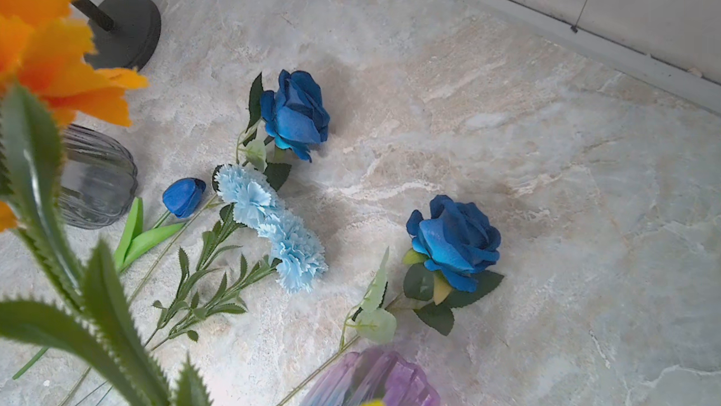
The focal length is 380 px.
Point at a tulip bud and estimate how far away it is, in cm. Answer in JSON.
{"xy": [184, 197], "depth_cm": 40.0}
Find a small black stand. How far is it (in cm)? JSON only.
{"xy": [127, 27], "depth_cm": 48.9}
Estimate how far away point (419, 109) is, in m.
0.37
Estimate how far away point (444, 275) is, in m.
0.31
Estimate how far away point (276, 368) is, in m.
0.36
